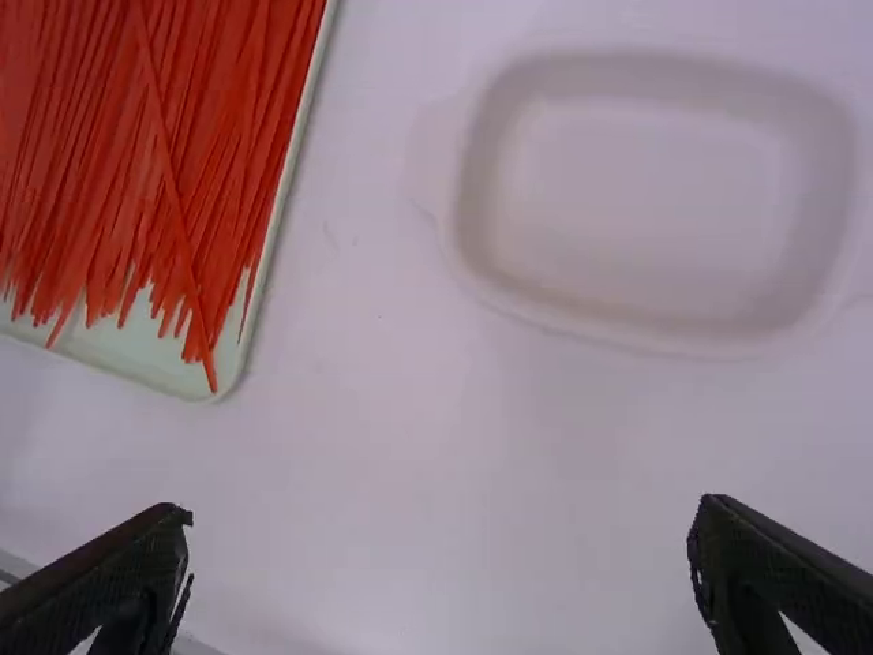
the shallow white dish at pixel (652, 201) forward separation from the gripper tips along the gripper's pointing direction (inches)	9
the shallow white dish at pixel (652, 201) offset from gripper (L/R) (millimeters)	right by 115
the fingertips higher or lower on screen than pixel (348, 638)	higher
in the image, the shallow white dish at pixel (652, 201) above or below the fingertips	above
